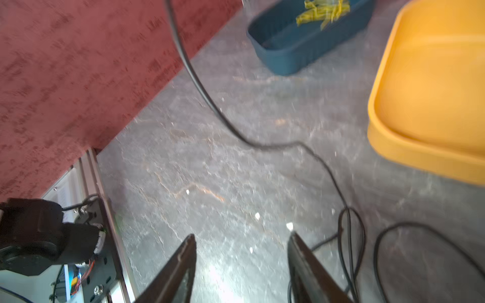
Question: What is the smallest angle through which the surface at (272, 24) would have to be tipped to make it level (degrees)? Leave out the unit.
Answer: 83

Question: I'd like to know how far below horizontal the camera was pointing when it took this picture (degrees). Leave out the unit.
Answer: 56

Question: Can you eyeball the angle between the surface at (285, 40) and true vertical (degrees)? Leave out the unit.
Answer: 87

